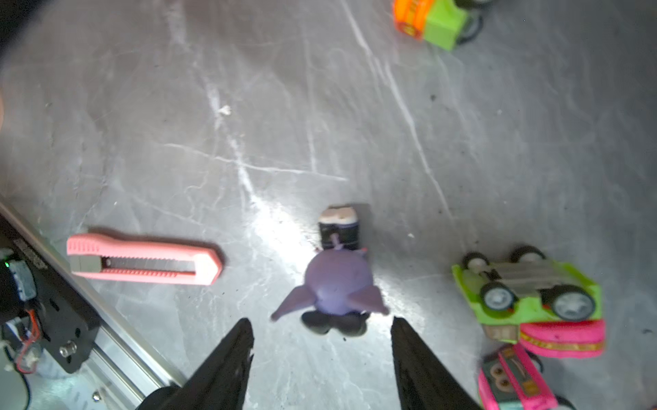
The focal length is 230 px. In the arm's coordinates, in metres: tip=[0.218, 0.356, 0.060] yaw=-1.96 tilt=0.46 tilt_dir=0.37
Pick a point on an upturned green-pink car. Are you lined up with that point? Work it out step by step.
Upturned green-pink car: pixel (526, 290)
Going straight down, the gripper lands at: (325, 314)
Error right in the picture ≈ 0.080 m
Error up in the picture ≈ 0.016 m
Picture right, in the arm's axes = (cos(yaw), sin(yaw)) = (cos(-1.96), sin(-1.96)) = (-0.379, -0.925)
Picture up, in the arm's axes = (-sin(yaw), cos(yaw)) = (0.925, -0.379)
Move = error right × picture right + error up × picture up = 0.080 × (-0.379, -0.925) + 0.016 × (0.925, -0.379) = (-0.016, -0.080) m
Goal = tip + move = (0.218, 0.356) + (-0.016, -0.080) = (0.202, 0.276) m
Length of the move = √((-0.016)² + (-0.080)²) = 0.082 m
Lined up (within 0.02 m)? 0.082 ≥ 0.02, so no
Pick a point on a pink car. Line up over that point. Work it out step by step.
Pink car: pixel (512, 379)
Going straight down, the gripper lands at: (325, 314)
Error right in the picture ≈ 0.082 m
Error up in the picture ≈ -0.029 m
Picture right, in the arm's axes = (cos(yaw), sin(yaw)) = (cos(-1.96), sin(-1.96)) = (-0.379, -0.925)
Picture up, in the arm's axes = (-sin(yaw), cos(yaw)) = (0.925, -0.379)
Move = error right × picture right + error up × picture up = 0.082 × (-0.379, -0.925) + (-0.029) × (0.925, -0.379) = (-0.058, -0.065) m
Goal = tip + move = (0.218, 0.356) + (-0.058, -0.065) = (0.160, 0.291) m
Length of the move = √((-0.058)² + (-0.065)²) = 0.087 m
Lined up to begin with (within 0.02 m)? 0.087 ≥ 0.02, so no
